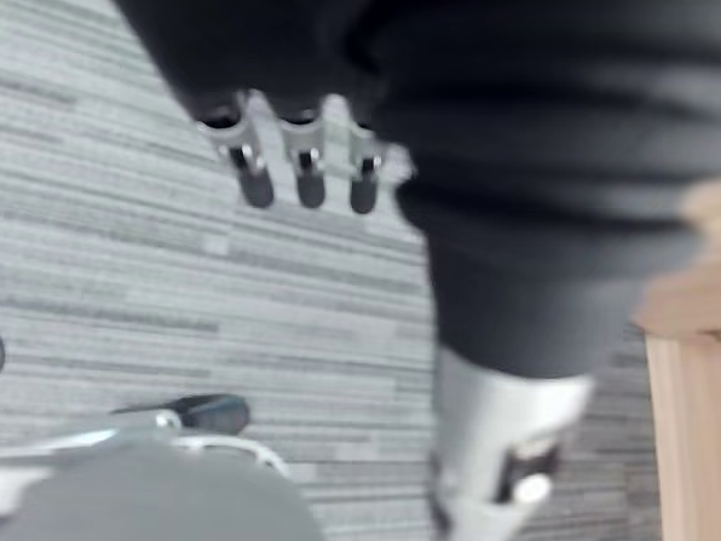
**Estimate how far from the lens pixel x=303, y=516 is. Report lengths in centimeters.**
Roughly 18.4 cm from the viewpoint.

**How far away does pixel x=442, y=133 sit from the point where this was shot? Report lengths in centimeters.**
Maybe 6.2 cm.

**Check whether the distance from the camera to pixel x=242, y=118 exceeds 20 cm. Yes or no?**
no

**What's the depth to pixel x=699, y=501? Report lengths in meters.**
Somewhere near 0.836 m.

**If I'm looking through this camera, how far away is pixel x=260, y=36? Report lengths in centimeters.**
I'd estimate 6.1 cm.

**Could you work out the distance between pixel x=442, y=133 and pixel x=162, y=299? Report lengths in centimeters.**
About 58.8 cm, straight-line.

